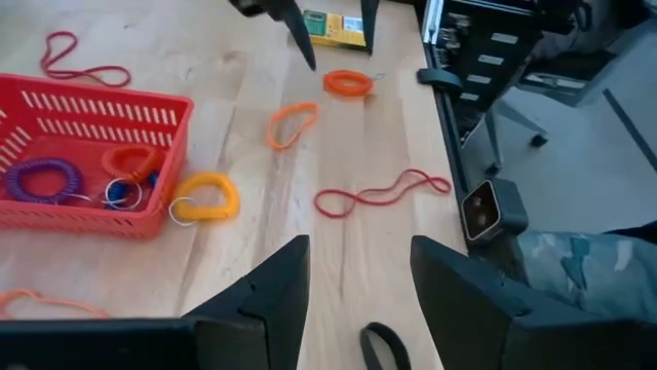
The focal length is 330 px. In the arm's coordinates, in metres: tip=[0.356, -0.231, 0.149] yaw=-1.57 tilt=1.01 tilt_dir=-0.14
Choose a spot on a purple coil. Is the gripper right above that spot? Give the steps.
Purple coil: pixel (39, 164)
Where the gripper would land: (299, 346)
Offset right in the image: about -0.217 m
Offset up in the image: about 0.121 m
Image right, in the arm's axes = (cos(yaw), sin(yaw)) = (cos(-1.57), sin(-1.57)) = (0.001, -1.000)
Image up, in the arm's axes = (-sin(yaw), cos(yaw)) = (1.000, 0.001)
Move = offset right * image right + offset up * image up = -0.217 * (0.001, -1.000) + 0.121 * (1.000, 0.001) = (0.121, 0.217) m
Goal = tip + move = (0.356, -0.231) + (0.121, 0.217) = (0.477, -0.014) m
Length of the move = sqrt(0.121^2 + 0.217^2) = 0.248 m
Lined up (within 0.02 m)? 0.248 >= 0.02, so no
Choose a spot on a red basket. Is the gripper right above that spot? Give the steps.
Red basket: pixel (67, 121)
Where the gripper would land: (299, 346)
Offset right in the image: about -0.209 m
Offset up in the image: about 0.159 m
Image right, in the arm's axes = (cos(yaw), sin(yaw)) = (cos(-1.57), sin(-1.57)) = (0.001, -1.000)
Image up, in the arm's axes = (-sin(yaw), cos(yaw)) = (1.000, 0.001)
Move = offset right * image right + offset up * image up = -0.209 * (0.001, -1.000) + 0.159 * (1.000, 0.001) = (0.159, 0.209) m
Goal = tip + move = (0.356, -0.231) + (0.159, 0.209) = (0.515, -0.022) m
Length of the move = sqrt(0.159^2 + 0.209^2) = 0.263 m
Lined up (within 0.02 m)? 0.263 >= 0.02, so no
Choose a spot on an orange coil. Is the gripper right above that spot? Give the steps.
Orange coil: pixel (306, 106)
Where the gripper would land: (299, 346)
Offset right in the image: about -0.009 m, ignoring height (the point only appears right of the landing spot because of the viewpoint)
Offset up in the image: about 0.239 m
Image right, in the arm's axes = (cos(yaw), sin(yaw)) = (cos(-1.57), sin(-1.57)) = (0.001, -1.000)
Image up, in the arm's axes = (-sin(yaw), cos(yaw)) = (1.000, 0.001)
Move = offset right * image right + offset up * image up = -0.009 * (0.001, -1.000) + 0.239 * (1.000, 0.001) = (0.239, 0.009) m
Goal = tip + move = (0.356, -0.231) + (0.239, 0.009) = (0.595, -0.222) m
Length of the move = sqrt(0.239^2 + 0.009^2) = 0.239 m
Lined up (within 0.02 m)? 0.239 >= 0.02, so no
